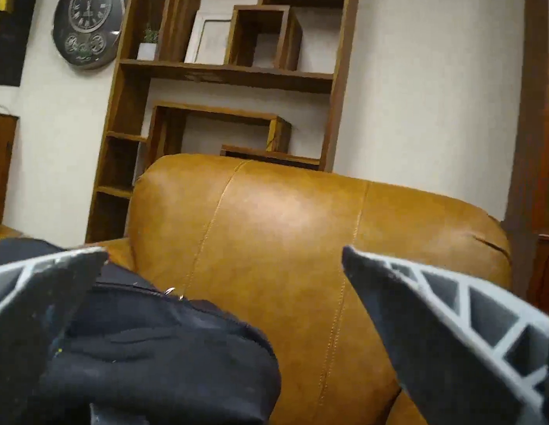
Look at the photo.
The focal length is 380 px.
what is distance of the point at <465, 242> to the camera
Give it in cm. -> 71.8 centimetres.
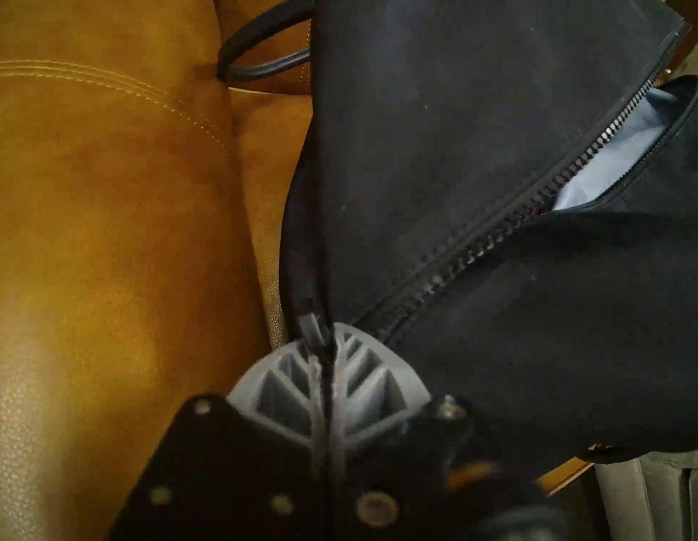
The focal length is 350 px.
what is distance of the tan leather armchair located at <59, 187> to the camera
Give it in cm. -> 13.3 centimetres.
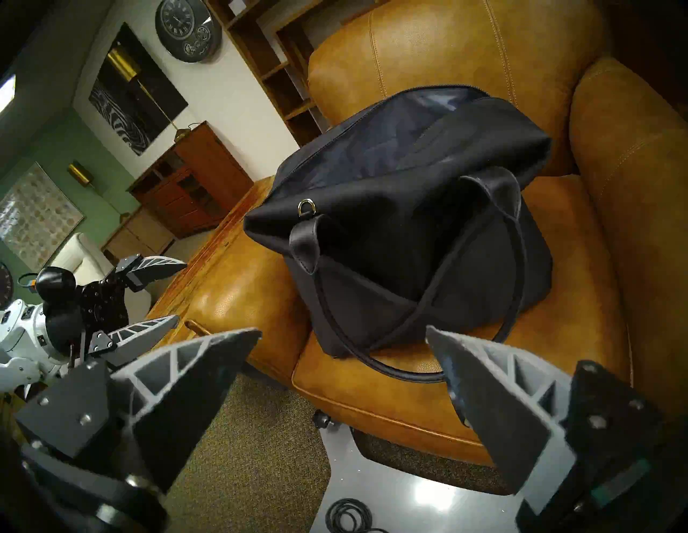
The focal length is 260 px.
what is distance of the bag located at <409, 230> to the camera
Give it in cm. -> 25.5 centimetres.
